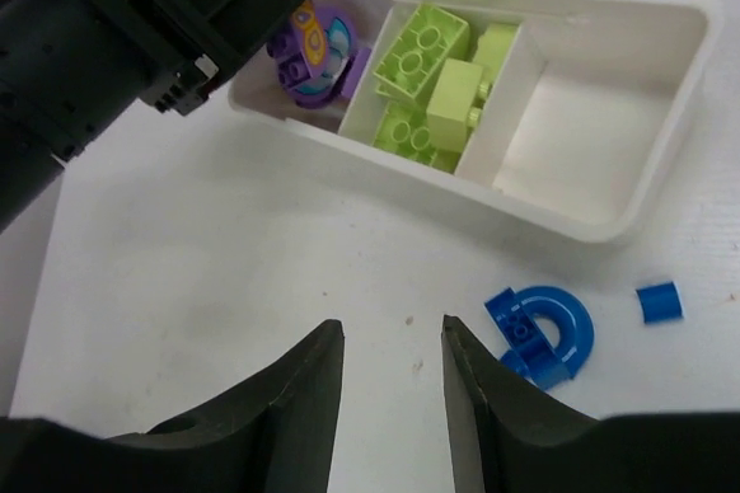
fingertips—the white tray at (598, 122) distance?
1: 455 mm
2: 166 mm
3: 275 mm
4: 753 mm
2
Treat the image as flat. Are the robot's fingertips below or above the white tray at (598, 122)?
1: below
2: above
1
